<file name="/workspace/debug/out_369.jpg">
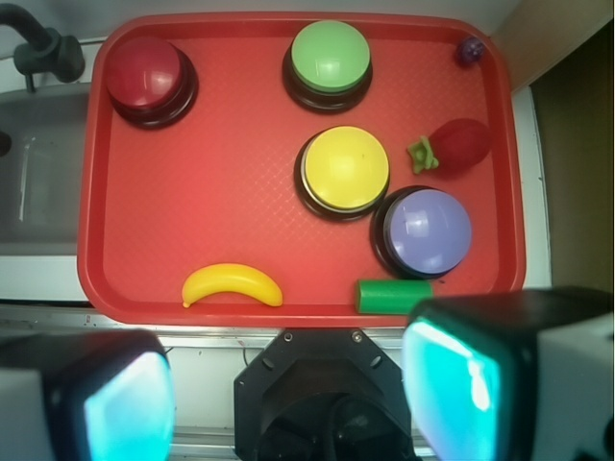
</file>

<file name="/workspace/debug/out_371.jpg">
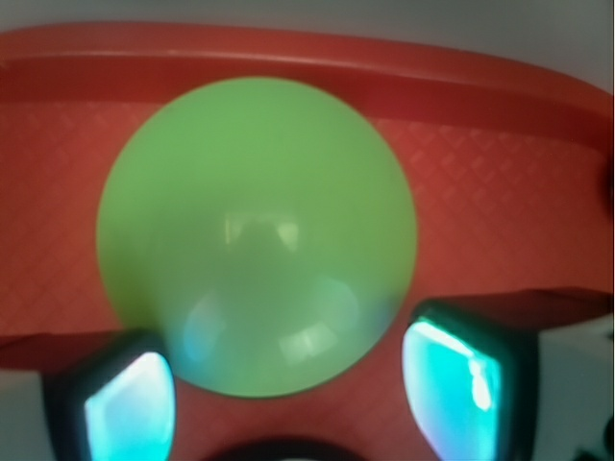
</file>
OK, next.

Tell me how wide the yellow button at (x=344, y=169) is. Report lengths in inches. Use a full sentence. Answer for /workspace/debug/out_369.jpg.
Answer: The yellow button at (x=344, y=169) is roughly 2.8 in across.
